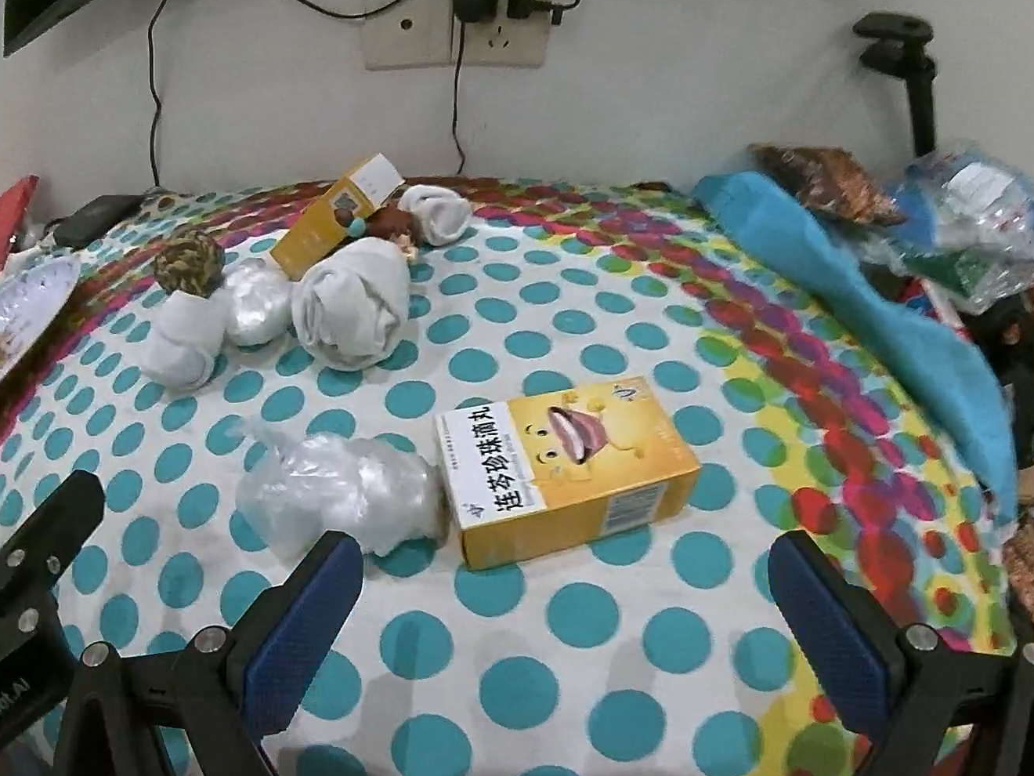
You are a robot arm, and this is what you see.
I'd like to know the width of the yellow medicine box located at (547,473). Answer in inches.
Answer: ~2.2 inches
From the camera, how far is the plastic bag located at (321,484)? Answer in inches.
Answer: ~5.5 inches
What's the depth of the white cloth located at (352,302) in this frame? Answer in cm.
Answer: ~19.5 centimeters
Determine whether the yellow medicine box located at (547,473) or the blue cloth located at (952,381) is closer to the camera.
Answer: The yellow medicine box
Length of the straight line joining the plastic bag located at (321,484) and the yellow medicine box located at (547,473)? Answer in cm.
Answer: ~7.5 centimeters
